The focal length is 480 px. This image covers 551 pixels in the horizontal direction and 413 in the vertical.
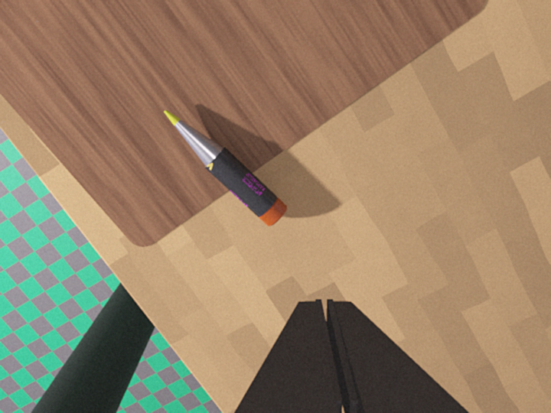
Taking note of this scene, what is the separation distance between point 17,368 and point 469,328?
5.057 feet

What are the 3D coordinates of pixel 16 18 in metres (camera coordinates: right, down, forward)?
(-0.159, -0.115, 0.297)

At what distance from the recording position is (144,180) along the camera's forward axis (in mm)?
329

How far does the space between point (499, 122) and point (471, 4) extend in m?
0.076

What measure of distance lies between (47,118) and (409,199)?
0.248 m

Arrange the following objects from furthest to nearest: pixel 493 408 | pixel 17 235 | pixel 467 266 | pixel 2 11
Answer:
pixel 17 235 > pixel 493 408 > pixel 467 266 > pixel 2 11

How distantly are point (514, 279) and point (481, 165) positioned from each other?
91 mm

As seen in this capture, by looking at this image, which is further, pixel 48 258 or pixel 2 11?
pixel 48 258

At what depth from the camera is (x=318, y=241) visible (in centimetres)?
34.2

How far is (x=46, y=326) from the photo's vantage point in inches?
57.44

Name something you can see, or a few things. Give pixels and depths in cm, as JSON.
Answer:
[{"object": "marker", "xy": [233, 174], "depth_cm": 30.7}]

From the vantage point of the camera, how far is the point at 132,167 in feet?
1.070

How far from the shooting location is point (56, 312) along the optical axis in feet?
4.734

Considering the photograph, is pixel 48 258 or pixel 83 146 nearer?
pixel 83 146

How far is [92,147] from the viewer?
32.2 centimetres

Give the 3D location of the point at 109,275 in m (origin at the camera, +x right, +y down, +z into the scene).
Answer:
(-0.480, 0.201, 1.403)

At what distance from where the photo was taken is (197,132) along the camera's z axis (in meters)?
0.307

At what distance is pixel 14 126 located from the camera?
0.319 meters
